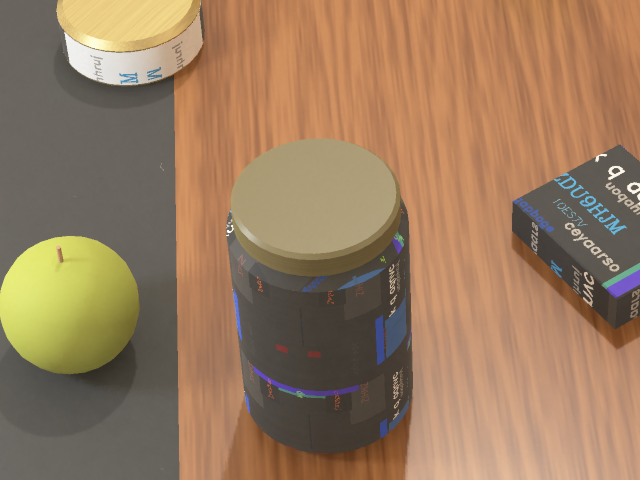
Operator: How far from the jar at x=322, y=294 is the box at x=590, y=231 (inches)? Leave out the unit.
Robot: 8.3
Operator: Does the jar have a width larger than 2 inches?
Robot: yep
Operator: How long does the jar measure from end to end (inches)? Leave out the unit.
Robot: 6.3
Operator: How far away does the jar sit from the point where this was shot (inches)? Leave out the unit.
Robot: 39.3
Operator: Depth to the box, please. Report lengths in inches. Leave out the unit.
Robot: 45.4
